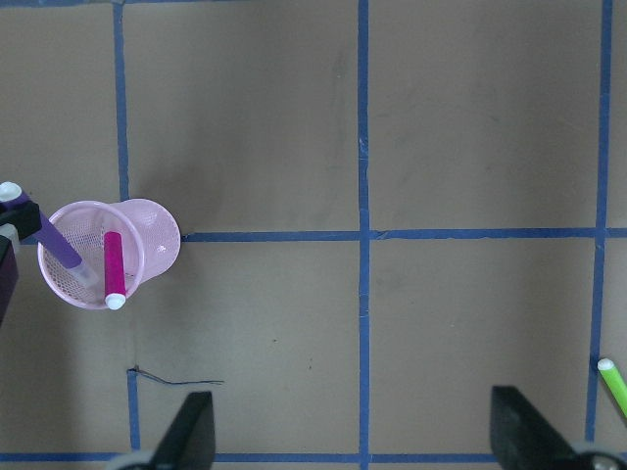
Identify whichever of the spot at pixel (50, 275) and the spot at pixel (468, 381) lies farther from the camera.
the spot at pixel (468, 381)
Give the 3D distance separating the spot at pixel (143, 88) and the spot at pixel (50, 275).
approximately 0.203 m
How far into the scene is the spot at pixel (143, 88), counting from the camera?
approximately 0.457 m
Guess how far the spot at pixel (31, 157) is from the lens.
approximately 0.466 m
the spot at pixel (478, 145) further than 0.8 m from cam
no
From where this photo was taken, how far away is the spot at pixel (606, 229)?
approximately 0.457 m
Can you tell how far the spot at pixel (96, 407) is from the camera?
approximately 0.489 m
